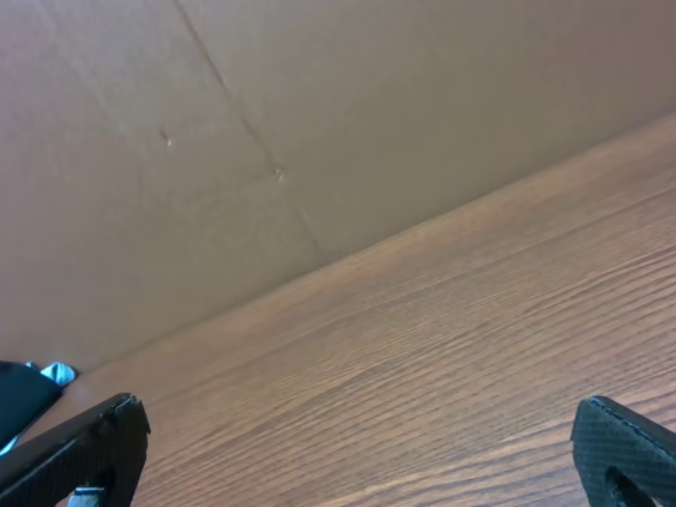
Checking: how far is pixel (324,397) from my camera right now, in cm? Close to 41.1 cm.
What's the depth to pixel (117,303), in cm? 69.7 cm or so.
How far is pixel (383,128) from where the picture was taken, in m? Depth: 0.593 m.
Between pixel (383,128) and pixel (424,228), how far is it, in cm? It's about 14.3 cm.
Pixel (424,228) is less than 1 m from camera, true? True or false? true
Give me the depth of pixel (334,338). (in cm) I'd estimate 48.5 cm.
